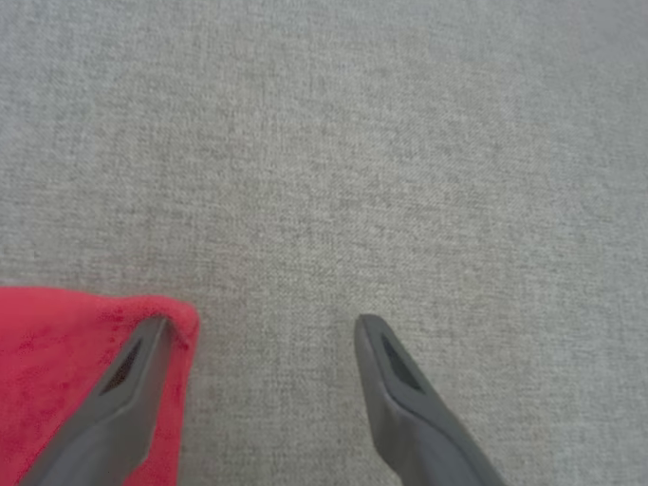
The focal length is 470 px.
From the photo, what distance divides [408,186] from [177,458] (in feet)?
0.317

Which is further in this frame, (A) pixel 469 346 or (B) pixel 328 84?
(B) pixel 328 84

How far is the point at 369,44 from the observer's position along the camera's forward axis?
0.525 ft

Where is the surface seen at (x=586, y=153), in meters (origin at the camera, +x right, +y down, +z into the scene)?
(0.089, -0.030, 0.172)

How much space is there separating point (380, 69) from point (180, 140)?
0.069 m

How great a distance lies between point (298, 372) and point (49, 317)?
0.059m

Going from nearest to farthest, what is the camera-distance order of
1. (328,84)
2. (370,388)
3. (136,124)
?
(370,388) < (136,124) < (328,84)

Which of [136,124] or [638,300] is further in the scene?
[638,300]

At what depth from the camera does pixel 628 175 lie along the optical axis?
6.87 inches

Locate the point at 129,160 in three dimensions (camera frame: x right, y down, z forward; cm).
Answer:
(-4.9, -2.1, 11.7)

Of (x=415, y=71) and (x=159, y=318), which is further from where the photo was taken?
(x=415, y=71)

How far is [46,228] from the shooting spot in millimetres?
104

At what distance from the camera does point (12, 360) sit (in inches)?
3.64

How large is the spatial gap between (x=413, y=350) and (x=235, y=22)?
0.109 meters

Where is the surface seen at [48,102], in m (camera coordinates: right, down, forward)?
(-0.070, -0.036, 0.117)

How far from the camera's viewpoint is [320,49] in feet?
0.501

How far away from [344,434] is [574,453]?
6.7cm

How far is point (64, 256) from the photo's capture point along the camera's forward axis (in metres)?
0.103

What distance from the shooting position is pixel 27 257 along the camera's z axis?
100 mm

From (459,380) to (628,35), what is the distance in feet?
0.576

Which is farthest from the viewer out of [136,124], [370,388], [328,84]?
[328,84]

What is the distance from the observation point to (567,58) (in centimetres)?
19.0

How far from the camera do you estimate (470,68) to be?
170 mm
